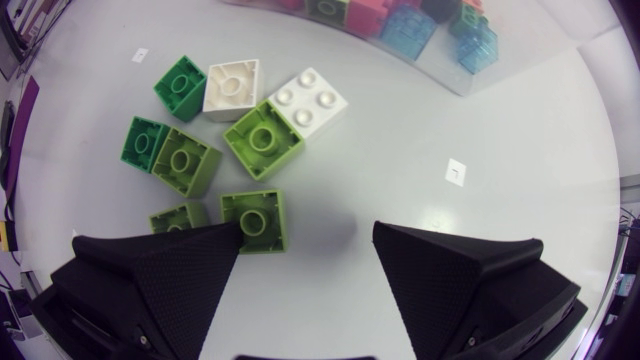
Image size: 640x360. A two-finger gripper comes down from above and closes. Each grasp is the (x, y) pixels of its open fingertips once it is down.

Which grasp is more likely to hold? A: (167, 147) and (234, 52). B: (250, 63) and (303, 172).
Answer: B

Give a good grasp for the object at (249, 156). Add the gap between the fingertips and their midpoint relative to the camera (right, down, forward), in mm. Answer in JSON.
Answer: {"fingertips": [[239, 59], [330, 149]], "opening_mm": 88, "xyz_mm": [-19, -42, 133]}

